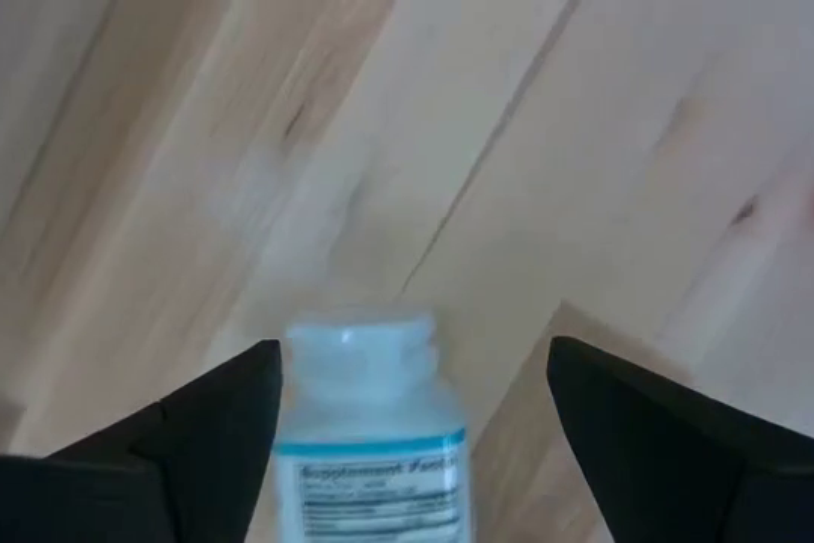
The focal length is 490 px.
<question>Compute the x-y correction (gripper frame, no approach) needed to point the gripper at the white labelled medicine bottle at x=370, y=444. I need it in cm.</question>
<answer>left: 1.0 cm / down: 1.8 cm</answer>
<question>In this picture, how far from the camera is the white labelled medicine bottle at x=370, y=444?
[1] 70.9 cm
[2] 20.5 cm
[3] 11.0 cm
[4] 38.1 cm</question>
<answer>3</answer>
